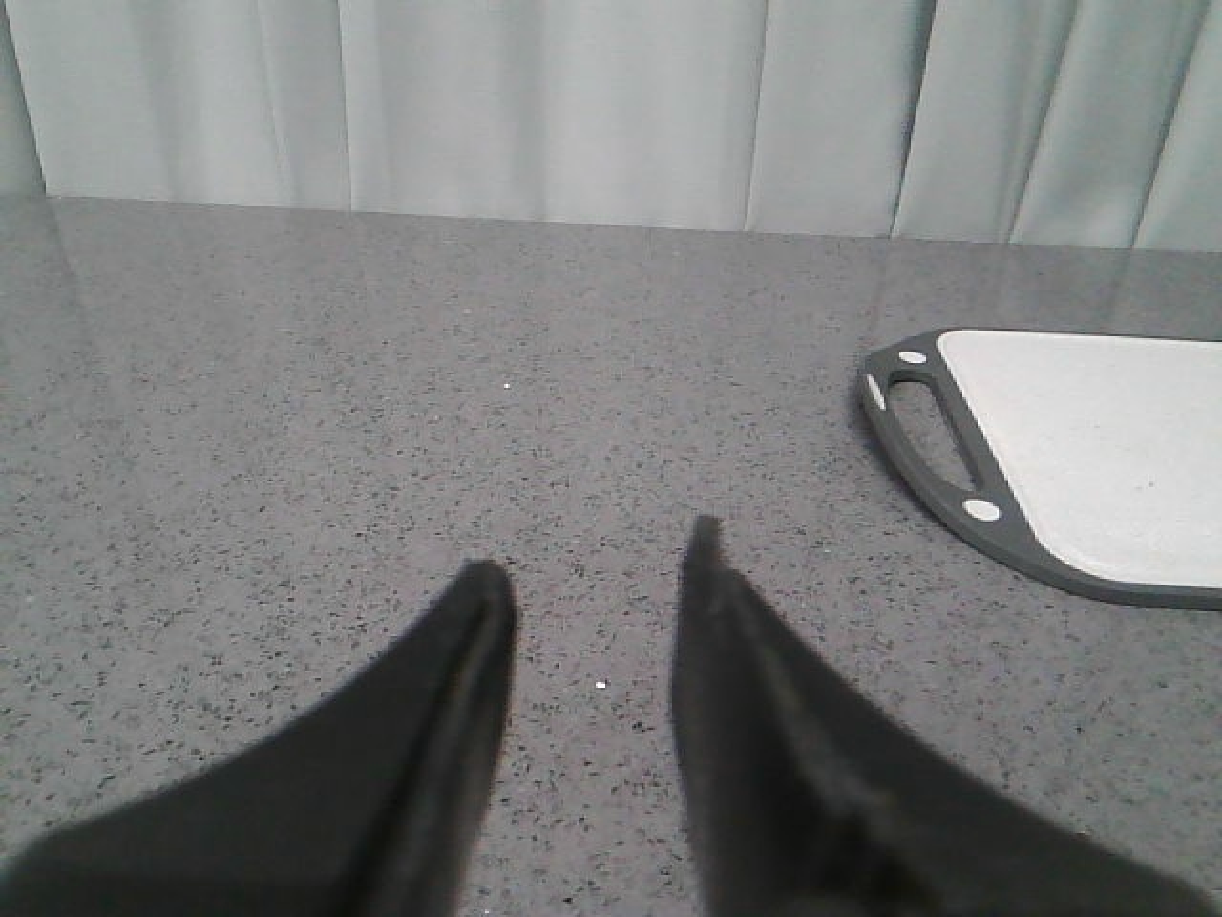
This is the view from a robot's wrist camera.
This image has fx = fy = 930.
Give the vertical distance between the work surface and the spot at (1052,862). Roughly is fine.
It's 19cm up.
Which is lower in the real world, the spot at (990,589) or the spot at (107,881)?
It's the spot at (990,589).
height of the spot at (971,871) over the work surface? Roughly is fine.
It's 19cm up.
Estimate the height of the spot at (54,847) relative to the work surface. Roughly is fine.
Its height is 19cm.
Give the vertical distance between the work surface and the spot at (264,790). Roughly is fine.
Its height is 19cm.
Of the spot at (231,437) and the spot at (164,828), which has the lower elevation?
The spot at (231,437) is lower.
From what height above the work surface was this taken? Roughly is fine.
The camera is at 25cm.
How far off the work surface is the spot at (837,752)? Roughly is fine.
It's 18cm up.
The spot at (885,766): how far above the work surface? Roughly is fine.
Its height is 18cm.
